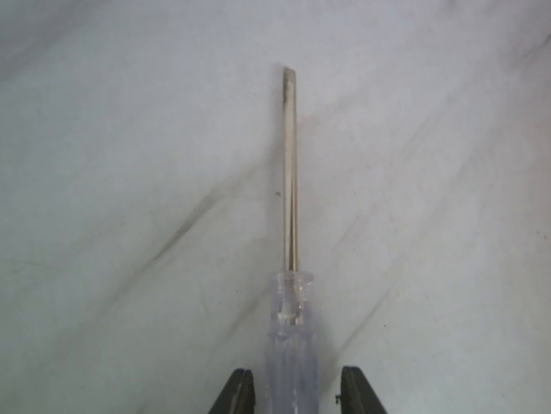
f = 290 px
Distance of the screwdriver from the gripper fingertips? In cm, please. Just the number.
0.8
